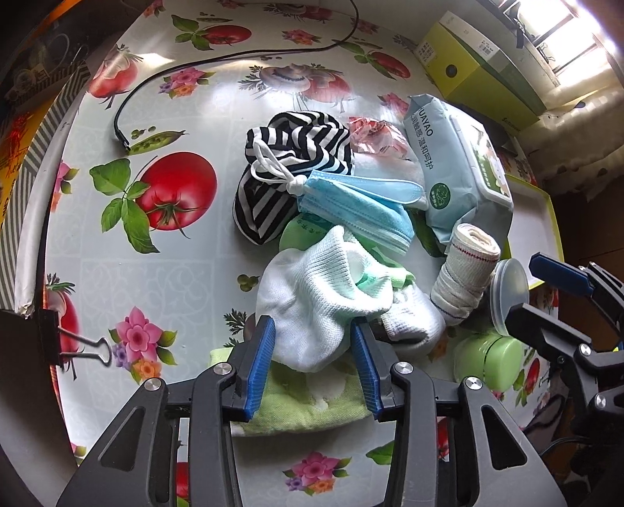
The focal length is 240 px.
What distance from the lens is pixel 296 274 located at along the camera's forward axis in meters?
0.126

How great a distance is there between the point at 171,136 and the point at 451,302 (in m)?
0.266

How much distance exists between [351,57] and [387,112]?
0.381 feet

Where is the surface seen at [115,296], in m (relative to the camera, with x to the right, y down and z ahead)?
(-0.144, 0.026, 0.133)

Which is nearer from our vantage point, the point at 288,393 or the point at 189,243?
the point at 288,393

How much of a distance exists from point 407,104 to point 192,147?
25.8 centimetres

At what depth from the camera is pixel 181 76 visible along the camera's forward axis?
17.0 centimetres

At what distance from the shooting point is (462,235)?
14.6cm

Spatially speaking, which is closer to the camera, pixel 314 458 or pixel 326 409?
pixel 326 409

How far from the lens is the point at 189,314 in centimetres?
14.7

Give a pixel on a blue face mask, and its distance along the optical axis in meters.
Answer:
[359, 207], 0.132 meters

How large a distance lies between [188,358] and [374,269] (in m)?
0.136

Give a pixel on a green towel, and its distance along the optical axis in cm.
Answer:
(304,406), 12.5 cm

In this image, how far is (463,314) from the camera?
0.156 metres

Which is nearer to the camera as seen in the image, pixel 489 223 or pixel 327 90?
pixel 489 223

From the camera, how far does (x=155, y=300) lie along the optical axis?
0.142 m

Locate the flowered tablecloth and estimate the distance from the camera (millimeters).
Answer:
(164, 269), 147 millimeters

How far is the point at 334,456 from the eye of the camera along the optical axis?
0.500 feet

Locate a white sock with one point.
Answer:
(312, 296)

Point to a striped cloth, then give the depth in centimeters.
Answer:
[289,164], 13.0 centimeters

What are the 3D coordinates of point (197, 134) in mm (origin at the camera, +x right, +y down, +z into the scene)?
(-96, -108, 167)

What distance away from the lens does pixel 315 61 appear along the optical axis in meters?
0.218
